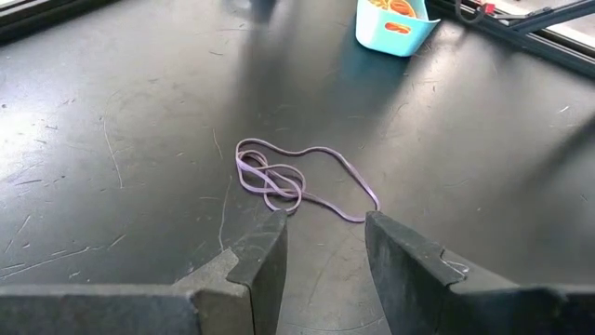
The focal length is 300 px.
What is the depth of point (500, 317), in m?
0.044
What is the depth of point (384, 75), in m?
0.379
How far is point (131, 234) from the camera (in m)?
0.215
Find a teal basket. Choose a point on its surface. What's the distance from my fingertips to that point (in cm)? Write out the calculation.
Where the fingertips would meet: pixel (327, 223), depth: about 11.0 cm
Teal basket: pixel (400, 43), depth: about 39.2 cm
Forward = object depth - fingertip depth = 39.2 - 11.0 = 28.2 cm
Right of the fingertips: about 12.1 cm
Down from the fingertips: about -18.5 cm
Distance = sqrt(forward^2 + right^2 + down^2) = sqrt(28.2^2 + 12.1^2 + (-18.5)^2) = 35.8 cm
